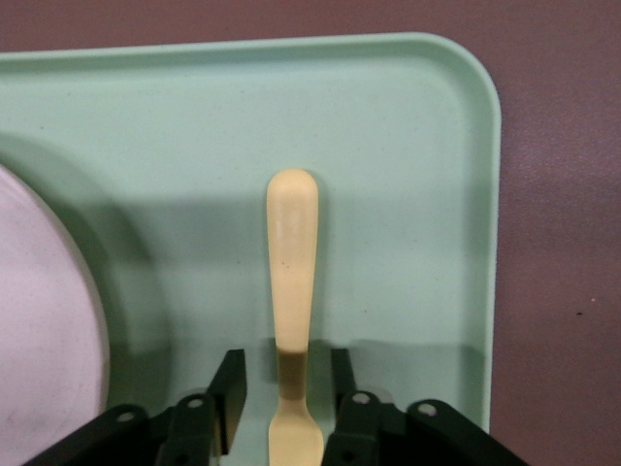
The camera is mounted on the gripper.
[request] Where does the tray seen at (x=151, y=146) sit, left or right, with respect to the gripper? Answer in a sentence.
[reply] Measured against the claw, the tray seen at (x=151, y=146) lies left.
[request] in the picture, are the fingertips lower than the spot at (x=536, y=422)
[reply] No.
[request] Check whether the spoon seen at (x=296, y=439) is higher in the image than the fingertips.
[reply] No.
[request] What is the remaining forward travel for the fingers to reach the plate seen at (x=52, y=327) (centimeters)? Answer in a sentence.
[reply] Looking down the gripper's axis, the fingertips are behind the plate seen at (x=52, y=327) by 1.1 cm.
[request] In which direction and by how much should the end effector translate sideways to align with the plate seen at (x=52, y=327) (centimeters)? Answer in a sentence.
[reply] Measured left/right from the fingertips, the plate seen at (x=52, y=327) sits 10.9 cm to the left.
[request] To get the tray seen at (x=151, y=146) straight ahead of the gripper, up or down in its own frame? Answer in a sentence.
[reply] In the tool frame, pointing straight at the tray seen at (x=151, y=146) requires the gripper to move up.
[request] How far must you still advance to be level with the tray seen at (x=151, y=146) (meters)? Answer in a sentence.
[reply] The axial distance from the jaws to the tray seen at (x=151, y=146) is 0.012 m.
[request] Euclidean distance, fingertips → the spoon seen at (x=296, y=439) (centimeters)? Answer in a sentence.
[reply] The Euclidean distance from the gripper fingertips to the spoon seen at (x=296, y=439) is 2.8 cm.
